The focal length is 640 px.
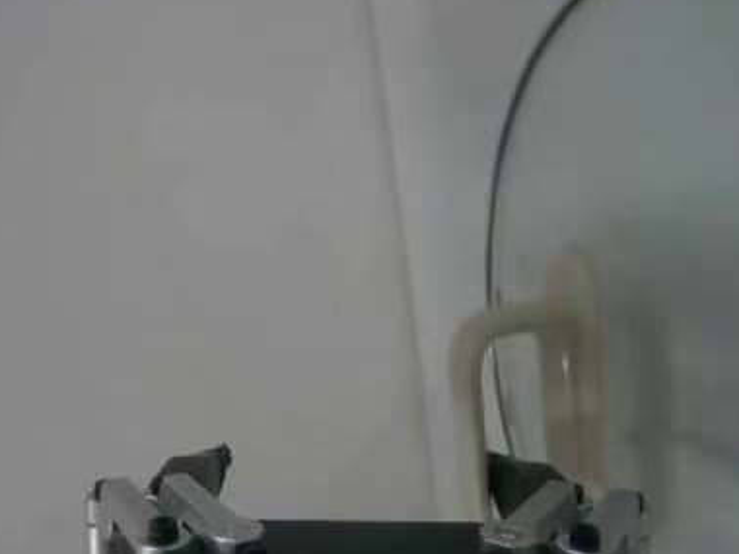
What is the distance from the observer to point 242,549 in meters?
0.143

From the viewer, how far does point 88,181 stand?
52.5cm

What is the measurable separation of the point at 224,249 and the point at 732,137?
0.438m

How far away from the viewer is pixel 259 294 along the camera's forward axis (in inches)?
21.88

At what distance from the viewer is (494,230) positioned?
1.098 ft

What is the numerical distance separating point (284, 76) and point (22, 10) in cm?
21.5

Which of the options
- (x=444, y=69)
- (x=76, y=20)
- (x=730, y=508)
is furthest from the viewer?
(x=76, y=20)

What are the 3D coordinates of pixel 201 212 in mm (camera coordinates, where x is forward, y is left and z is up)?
(542, 144, 55)

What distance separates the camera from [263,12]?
1.750 feet

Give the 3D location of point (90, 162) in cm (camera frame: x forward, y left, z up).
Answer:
(52.4, 23.4, 9.6)

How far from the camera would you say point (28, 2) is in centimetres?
50.1

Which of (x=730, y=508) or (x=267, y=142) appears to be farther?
(x=267, y=142)

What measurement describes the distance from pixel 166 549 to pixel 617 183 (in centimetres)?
17.7

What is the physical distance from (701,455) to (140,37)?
501mm

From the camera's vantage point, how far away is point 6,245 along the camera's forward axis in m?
0.520

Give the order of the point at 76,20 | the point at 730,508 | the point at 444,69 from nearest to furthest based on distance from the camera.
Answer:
the point at 730,508, the point at 444,69, the point at 76,20

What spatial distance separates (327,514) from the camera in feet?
1.918

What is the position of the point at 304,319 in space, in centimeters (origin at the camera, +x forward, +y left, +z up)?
(56.3, 5.8, -3.8)

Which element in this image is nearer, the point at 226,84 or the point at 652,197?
the point at 652,197

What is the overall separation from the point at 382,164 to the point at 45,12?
0.299 m

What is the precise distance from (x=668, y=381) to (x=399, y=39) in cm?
33.9

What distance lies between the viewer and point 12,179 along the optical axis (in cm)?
51.5

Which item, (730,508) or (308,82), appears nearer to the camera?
(730,508)
